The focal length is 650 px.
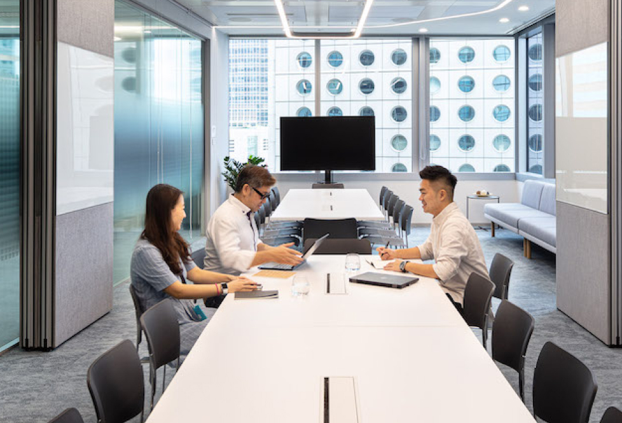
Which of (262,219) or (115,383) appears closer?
(115,383)

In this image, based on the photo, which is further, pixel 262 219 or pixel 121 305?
pixel 262 219

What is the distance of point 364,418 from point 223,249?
2340 mm

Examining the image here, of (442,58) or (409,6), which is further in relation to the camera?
(442,58)

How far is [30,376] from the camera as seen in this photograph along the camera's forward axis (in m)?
4.21

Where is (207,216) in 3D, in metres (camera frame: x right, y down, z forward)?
(-1.71, 0.08, 10.66)

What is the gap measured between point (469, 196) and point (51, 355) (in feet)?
27.3

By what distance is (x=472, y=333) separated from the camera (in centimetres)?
258

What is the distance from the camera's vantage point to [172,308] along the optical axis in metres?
2.96

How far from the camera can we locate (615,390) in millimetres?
3948

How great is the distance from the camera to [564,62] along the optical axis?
5628mm

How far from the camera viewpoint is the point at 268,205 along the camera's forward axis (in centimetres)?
882

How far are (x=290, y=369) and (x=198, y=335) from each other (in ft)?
4.14

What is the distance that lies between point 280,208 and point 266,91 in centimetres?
553

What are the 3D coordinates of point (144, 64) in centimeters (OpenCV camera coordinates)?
(-189, -166, 731)

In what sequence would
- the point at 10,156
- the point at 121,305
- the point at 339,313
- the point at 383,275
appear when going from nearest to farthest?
the point at 339,313
the point at 383,275
the point at 10,156
the point at 121,305

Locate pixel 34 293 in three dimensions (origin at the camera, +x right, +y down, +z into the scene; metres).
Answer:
(-2.02, 0.60, 4.70)

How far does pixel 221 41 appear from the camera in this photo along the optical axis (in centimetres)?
1127

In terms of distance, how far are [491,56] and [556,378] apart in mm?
10593

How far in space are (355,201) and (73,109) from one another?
3670 mm

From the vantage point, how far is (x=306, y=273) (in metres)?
3.79

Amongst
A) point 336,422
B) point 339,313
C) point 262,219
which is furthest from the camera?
point 262,219

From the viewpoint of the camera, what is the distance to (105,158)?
5.65 m
